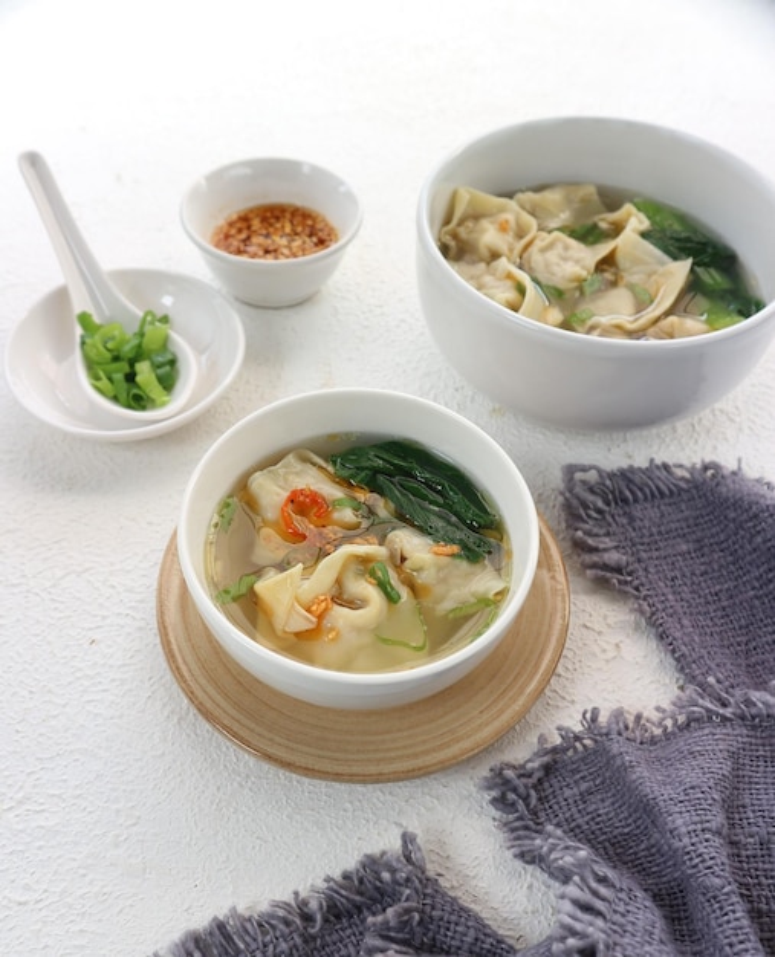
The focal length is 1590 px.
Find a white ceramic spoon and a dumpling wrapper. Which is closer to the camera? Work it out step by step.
White ceramic spoon: pixel (98, 292), depth: about 67.4 cm
Dumpling wrapper: pixel (341, 615), depth: about 54.0 cm
Comparison: 54.0 < 67.4
Answer: dumpling wrapper
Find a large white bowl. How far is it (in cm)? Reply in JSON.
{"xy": [361, 425], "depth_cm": 58.2}
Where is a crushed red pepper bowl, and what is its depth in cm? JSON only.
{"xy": [300, 211], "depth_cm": 72.2}
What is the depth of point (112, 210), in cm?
74.2
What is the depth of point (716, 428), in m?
0.66
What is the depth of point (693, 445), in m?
0.65
